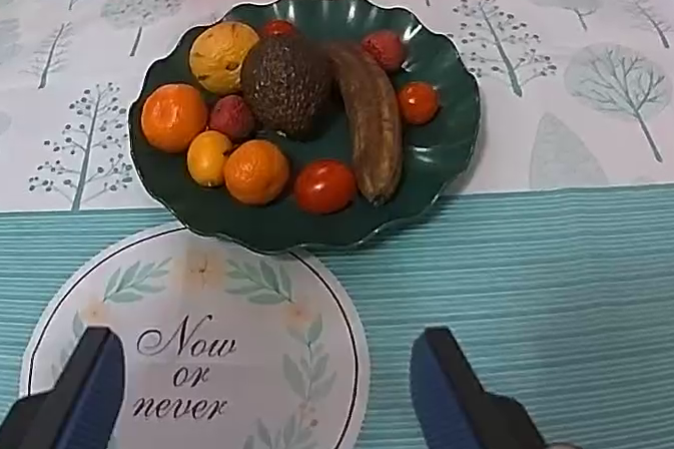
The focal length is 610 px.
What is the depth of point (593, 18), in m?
0.471
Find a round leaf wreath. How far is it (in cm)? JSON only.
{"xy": [194, 378], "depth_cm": 32.8}
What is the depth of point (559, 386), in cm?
29.3
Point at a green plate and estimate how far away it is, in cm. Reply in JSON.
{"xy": [450, 122], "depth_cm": 39.7}
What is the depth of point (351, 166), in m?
0.395
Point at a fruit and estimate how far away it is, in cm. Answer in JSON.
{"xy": [284, 87], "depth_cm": 38.4}
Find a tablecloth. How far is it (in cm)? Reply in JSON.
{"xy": [615, 293], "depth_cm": 32.0}
